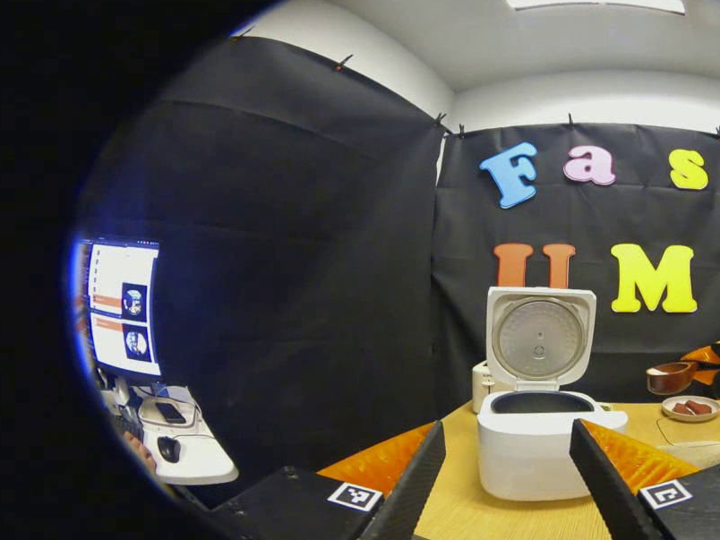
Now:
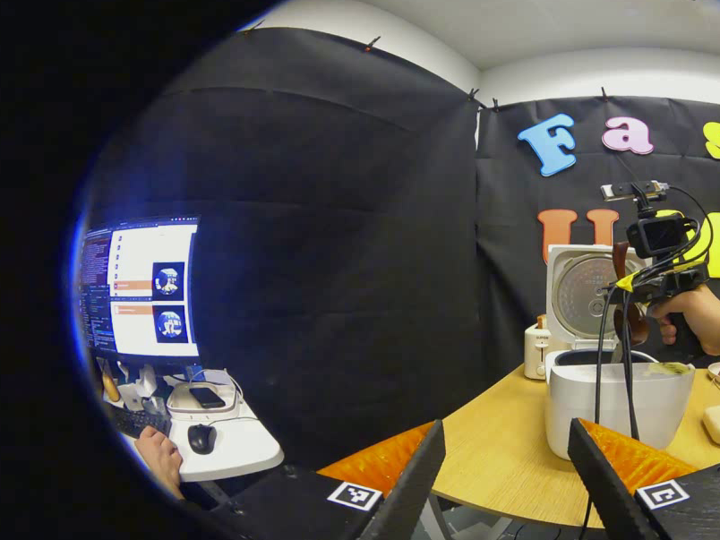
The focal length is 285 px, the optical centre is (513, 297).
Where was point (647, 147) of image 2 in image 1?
[609, 177]
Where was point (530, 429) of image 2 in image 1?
[469, 465]
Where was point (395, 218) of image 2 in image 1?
[350, 249]
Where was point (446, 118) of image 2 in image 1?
[410, 145]
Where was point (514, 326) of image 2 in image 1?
[466, 360]
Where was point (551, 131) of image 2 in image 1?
[513, 160]
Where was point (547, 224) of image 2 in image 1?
[503, 258]
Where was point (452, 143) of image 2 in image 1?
[414, 171]
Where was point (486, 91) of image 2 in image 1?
[455, 116]
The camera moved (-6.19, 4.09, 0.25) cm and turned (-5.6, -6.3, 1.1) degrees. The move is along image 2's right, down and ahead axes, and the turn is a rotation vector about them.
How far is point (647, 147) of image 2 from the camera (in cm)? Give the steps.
In image 1: (609, 177)
Lens distortion: too large to triangulate
Estimated depth ≈ 99.7 cm
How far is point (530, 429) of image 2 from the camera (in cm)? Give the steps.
In image 1: (469, 465)
Lens distortion: too large to triangulate
Estimated depth ≈ 53.5 cm
